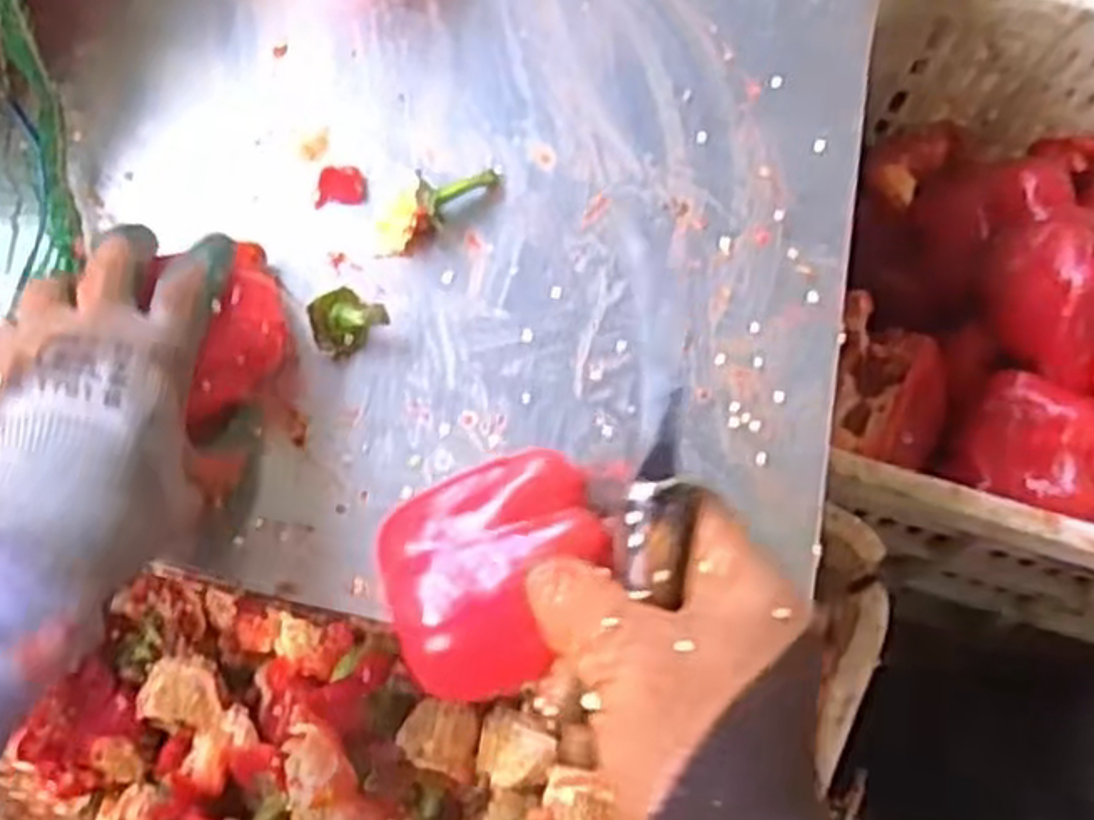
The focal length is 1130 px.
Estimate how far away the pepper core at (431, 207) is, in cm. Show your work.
Edges: (380, 252), (494, 170)
Actual span: about 6.8 cm
Span in pixels = sqrt((494 - 380)^2 + (252 - 170)^2) = 140 px
Depth = focal length * actual span / span in pixels = 1130 * 6.8 / 140 = 54.9 cm
